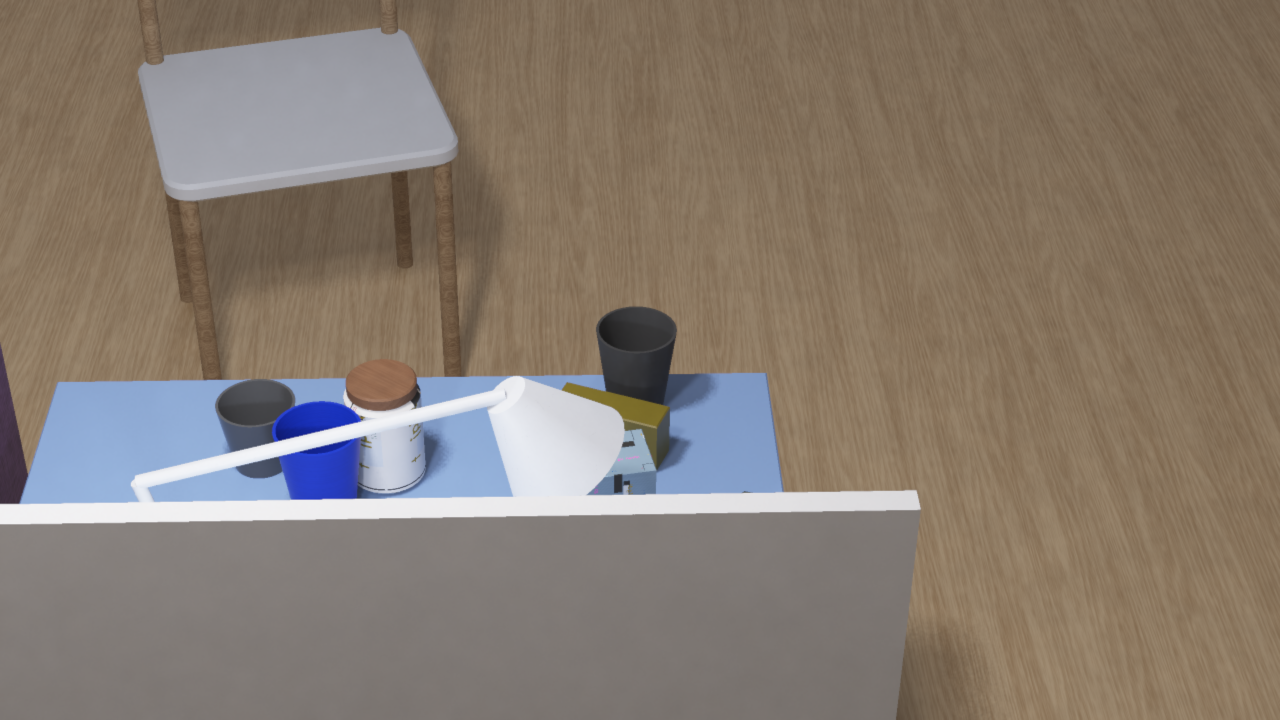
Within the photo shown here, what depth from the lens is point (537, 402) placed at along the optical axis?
1744 mm

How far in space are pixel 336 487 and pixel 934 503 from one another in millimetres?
1335

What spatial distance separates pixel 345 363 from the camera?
3.45m

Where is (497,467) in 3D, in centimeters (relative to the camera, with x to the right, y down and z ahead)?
(-15.0, 11.3, 220.3)

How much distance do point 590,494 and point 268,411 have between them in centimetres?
43.5

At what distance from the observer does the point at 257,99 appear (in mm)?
3232

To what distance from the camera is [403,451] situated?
2133mm

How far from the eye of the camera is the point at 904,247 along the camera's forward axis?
3.76 meters

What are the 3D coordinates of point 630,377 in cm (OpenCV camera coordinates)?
(-1.0, 1.9, 222.5)

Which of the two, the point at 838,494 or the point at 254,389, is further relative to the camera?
the point at 254,389

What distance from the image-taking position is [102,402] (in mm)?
2286

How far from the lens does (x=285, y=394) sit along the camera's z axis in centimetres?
218.6

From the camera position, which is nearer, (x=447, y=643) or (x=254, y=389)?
(x=447, y=643)

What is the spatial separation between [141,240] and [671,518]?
8.346ft

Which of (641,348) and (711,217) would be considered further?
(711,217)

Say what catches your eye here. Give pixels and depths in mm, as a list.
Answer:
- cup (253, 420): 2211 mm

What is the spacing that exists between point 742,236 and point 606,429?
204.1cm

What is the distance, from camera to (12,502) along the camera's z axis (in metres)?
2.34
